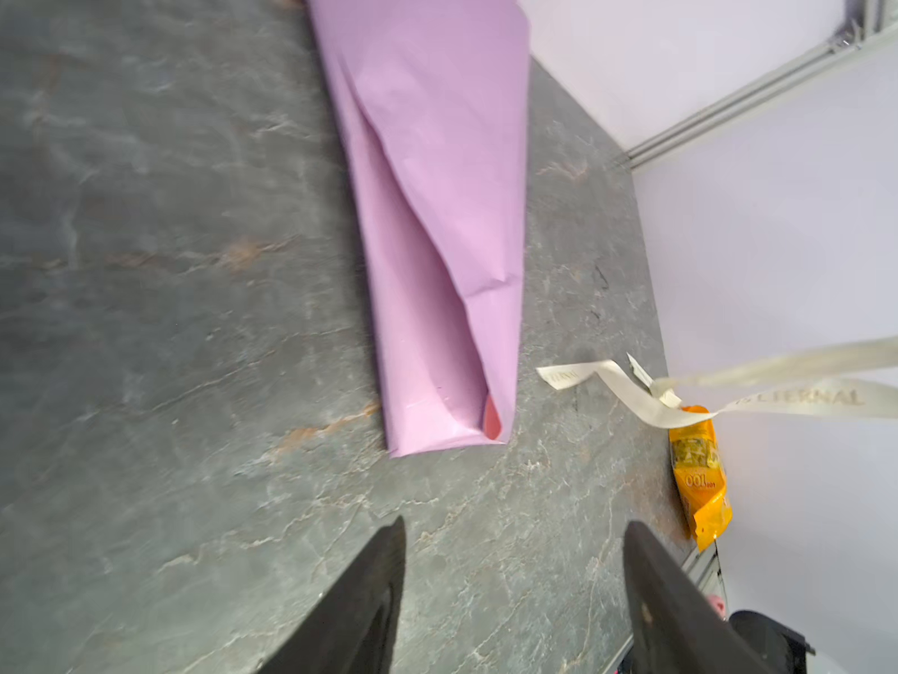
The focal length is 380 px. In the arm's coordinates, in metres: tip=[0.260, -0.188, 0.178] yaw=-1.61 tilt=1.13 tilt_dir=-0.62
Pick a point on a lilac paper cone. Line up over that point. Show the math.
Lilac paper cone: at (439, 205)
Where the gripper would land: (260, 527)
Offset right in the image ≈ 0.055 m
Offset up in the image ≈ 0.190 m
Image right, in the arm's axes = (cos(yaw), sin(yaw)) = (cos(-1.61), sin(-1.61)) = (-0.039, -0.999)
Image up, in the arm's axes = (-sin(yaw), cos(yaw)) = (0.999, -0.039)
Move = offset right × image right + offset up × image up = 0.055 × (-0.039, -0.999) + 0.190 × (0.999, -0.039) = (0.188, -0.062) m
Goal = tip + move = (0.260, -0.188) + (0.188, -0.062) = (0.448, -0.250) m
Distance to move = √(0.188² + (-0.062)²) = 0.198 m
Lined up to begin with (within 0.02 m)? 0.198 ≥ 0.02, so no
